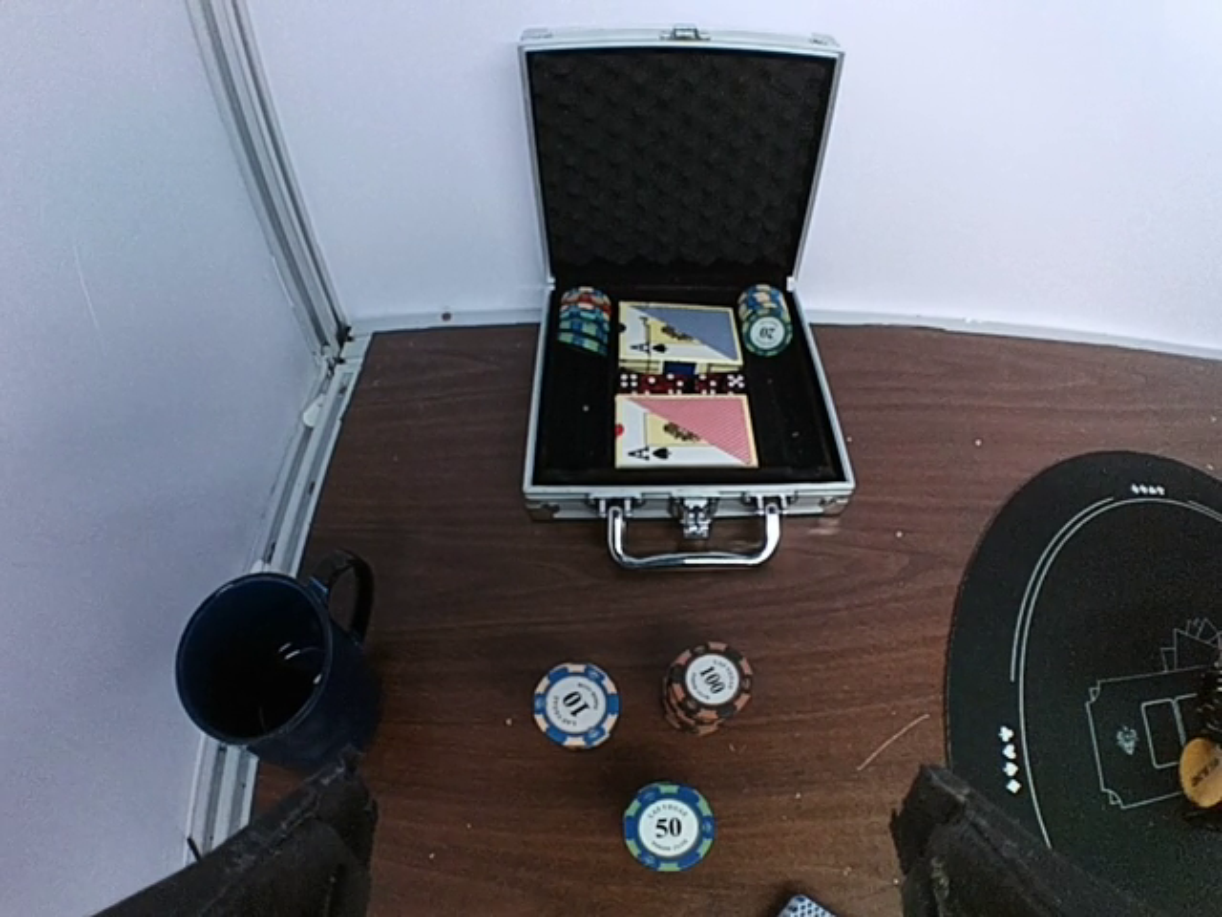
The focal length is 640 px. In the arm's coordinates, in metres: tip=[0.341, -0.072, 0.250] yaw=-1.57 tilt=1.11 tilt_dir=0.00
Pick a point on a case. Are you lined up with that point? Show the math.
Case: at (676, 138)
Going straight down, the gripper lands at: (628, 883)
Error right in the picture ≈ 0.028 m
Error up in the picture ≈ 0.409 m
Picture right, in the arm's axes = (cos(yaw), sin(yaw)) = (cos(-1.57), sin(-1.57)) = (0.001, -1.000)
Picture up, in the arm's axes = (-sin(yaw), cos(yaw)) = (1.000, 0.001)
Move = error right * picture right + error up * picture up = 0.028 * (0.001, -1.000) + 0.409 * (1.000, 0.001) = (0.409, -0.028) m
New position = tip + move = (0.341, -0.072) + (0.409, -0.028) = (0.750, -0.100) m
Distance to move = sqrt(0.409^2 + (-0.028)^2) = 0.410 m
Lined up (within 0.02 m)? 0.410 >= 0.02, so no
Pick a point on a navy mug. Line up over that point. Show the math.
Navy mug: at (277, 682)
Going straight down, the gripper lands at: (628, 883)
Error right in the picture ≈ -0.207 m
Error up in the picture ≈ 0.092 m
Picture right, in the arm's axes = (cos(yaw), sin(yaw)) = (cos(-1.57), sin(-1.57)) = (0.001, -1.000)
Picture up, in the arm's axes = (-sin(yaw), cos(yaw)) = (1.000, 0.001)
Move = error right * picture right + error up * picture up = -0.207 * (0.001, -1.000) + 0.092 * (1.000, 0.001) = (0.092, 0.207) m
New position = tip + move = (0.341, -0.072) + (0.092, 0.207) = (0.433, 0.135) m
Distance to move = sqrt(0.092^2 + 0.207^2) = 0.227 m
Lined up before moving (within 0.02 m)? 0.227 >= 0.02, so no
